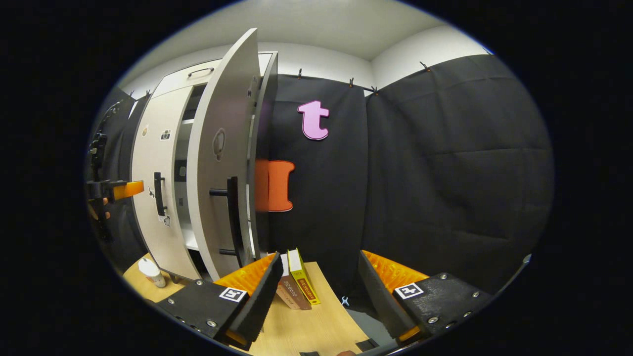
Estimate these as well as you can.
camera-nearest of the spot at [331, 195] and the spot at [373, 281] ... the spot at [373, 281]
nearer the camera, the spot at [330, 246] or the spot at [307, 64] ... the spot at [330, 246]
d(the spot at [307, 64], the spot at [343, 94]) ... 54.7 centimeters
